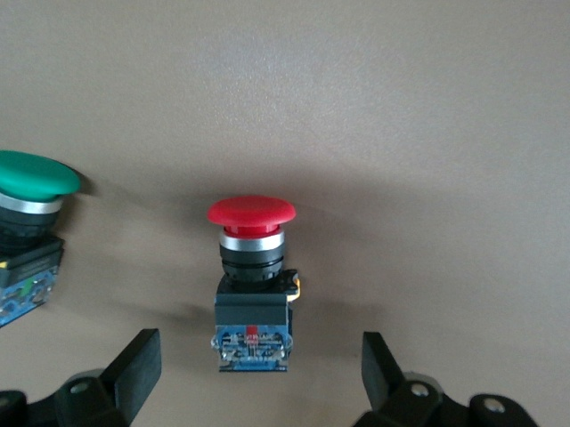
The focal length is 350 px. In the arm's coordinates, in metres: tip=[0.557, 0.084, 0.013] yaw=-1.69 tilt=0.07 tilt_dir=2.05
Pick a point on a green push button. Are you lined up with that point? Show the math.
Green push button: pixel (28, 209)
Going straight down, the gripper lands at: (264, 340)
Error right in the picture ~ -0.102 m
Error up in the picture ~ 0.064 m
Picture right, in the arm's axes = (cos(yaw), sin(yaw)) = (cos(-1.69), sin(-1.69)) = (-0.119, -0.993)
Picture up, in the arm's axes = (-sin(yaw), cos(yaw)) = (0.993, -0.119)
Move = error right * picture right + error up * picture up = -0.102 * (-0.119, -0.993) + 0.064 * (0.993, -0.119) = (0.076, 0.094) m
Goal = tip + move = (0.557, 0.084) + (0.076, 0.094) = (0.633, 0.178) m
Length of the move = sqrt(0.076**2 + 0.094**2) = 0.121 m
Lined up (within 0.02 m)? 0.121 >= 0.02, so no
